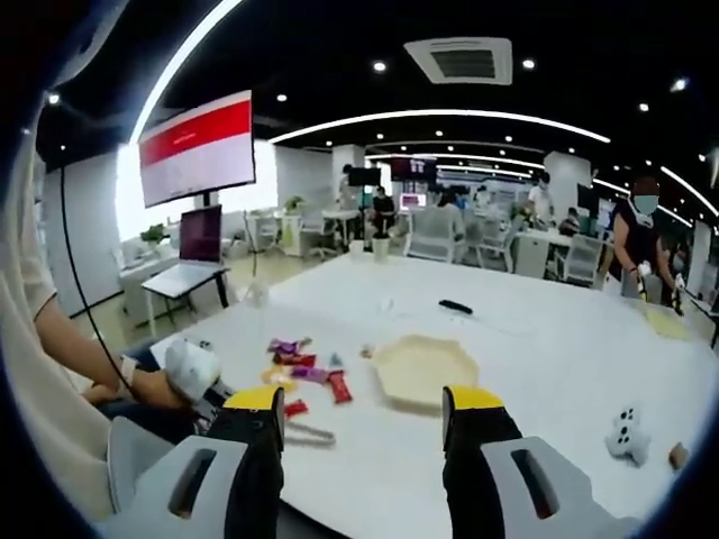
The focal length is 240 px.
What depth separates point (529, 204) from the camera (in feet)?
10.152

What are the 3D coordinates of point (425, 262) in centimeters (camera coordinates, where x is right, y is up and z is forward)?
(31.7, 8.3, 120.1)

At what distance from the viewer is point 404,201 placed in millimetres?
3000

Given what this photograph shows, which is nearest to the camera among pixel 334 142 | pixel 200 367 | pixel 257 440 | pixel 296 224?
pixel 257 440

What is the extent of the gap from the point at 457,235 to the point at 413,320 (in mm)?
1778

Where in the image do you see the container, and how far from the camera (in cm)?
(425, 372), 45.2 cm

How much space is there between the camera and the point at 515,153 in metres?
4.447

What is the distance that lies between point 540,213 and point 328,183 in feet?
17.990

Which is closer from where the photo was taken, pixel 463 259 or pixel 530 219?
pixel 463 259

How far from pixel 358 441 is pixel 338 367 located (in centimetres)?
17.6

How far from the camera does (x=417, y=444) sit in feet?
0.975

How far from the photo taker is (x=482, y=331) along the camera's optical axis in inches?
22.89

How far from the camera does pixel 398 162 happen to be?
8.865 feet

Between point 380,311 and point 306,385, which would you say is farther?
point 380,311

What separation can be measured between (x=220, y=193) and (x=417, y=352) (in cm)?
511.1

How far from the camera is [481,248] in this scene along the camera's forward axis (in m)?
2.192

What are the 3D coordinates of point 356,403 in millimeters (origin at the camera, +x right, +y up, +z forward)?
(-13, -225, 385)

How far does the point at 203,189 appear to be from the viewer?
0.684m
